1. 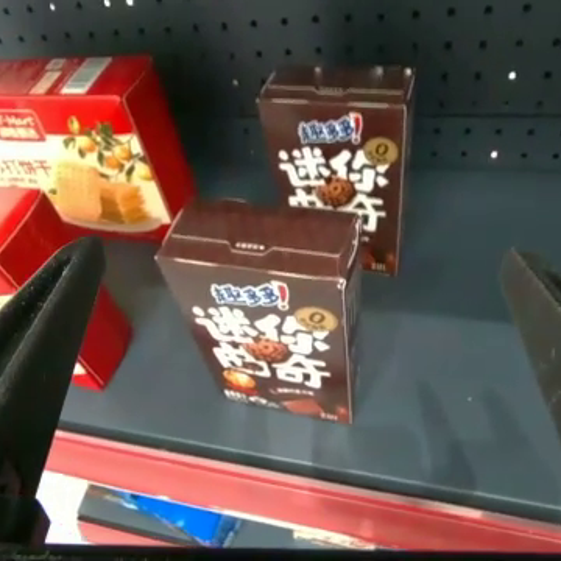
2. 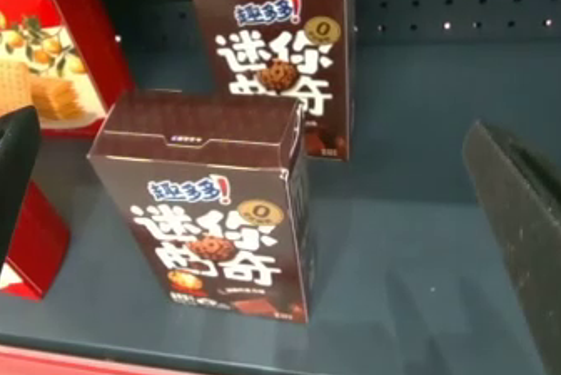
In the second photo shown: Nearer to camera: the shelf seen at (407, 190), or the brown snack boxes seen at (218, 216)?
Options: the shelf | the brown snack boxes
the brown snack boxes

